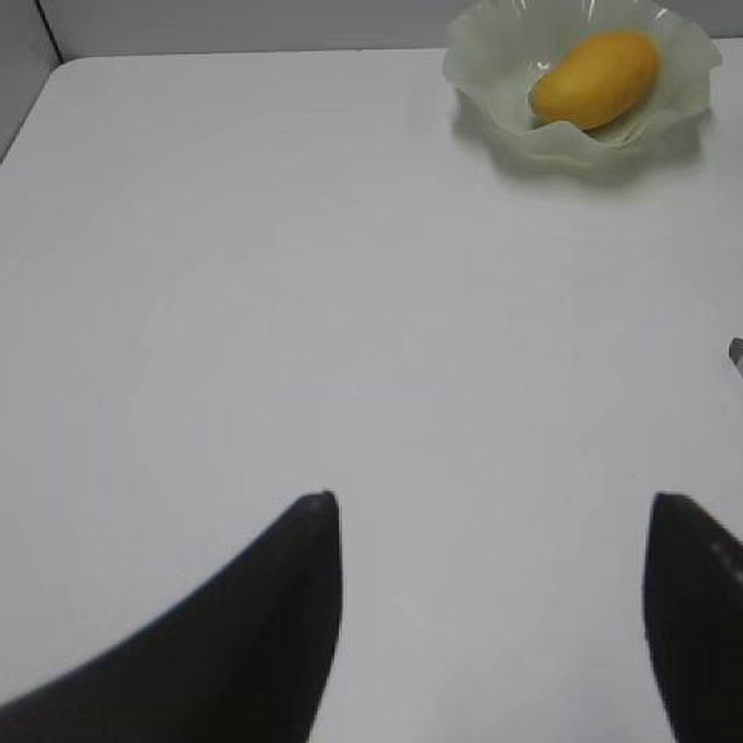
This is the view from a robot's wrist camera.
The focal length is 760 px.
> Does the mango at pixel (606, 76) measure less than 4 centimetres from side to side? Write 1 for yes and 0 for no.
0
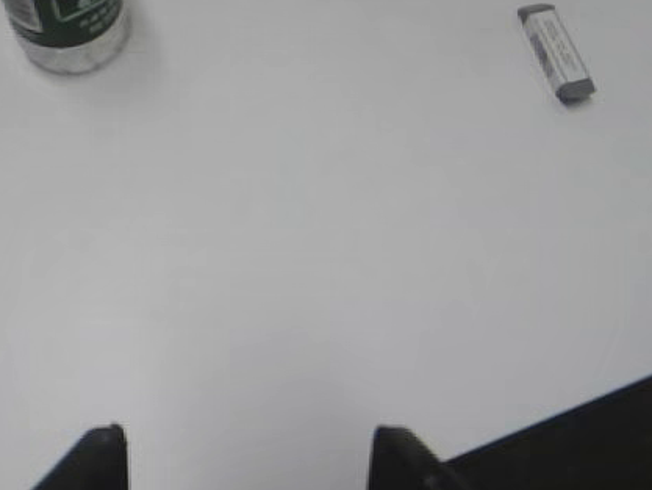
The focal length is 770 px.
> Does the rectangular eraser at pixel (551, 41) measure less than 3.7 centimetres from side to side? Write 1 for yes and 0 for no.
1
